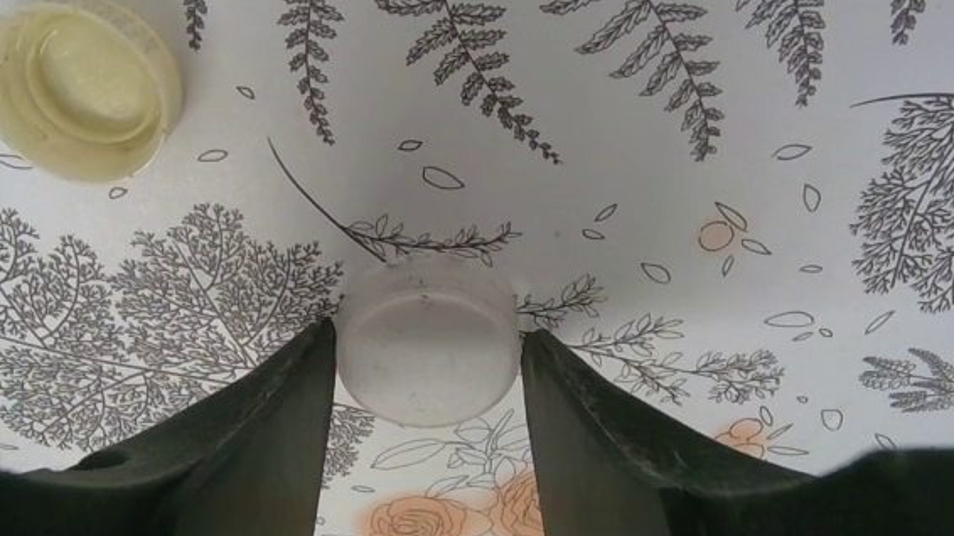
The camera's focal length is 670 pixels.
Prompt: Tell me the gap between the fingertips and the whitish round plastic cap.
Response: 0.4 in

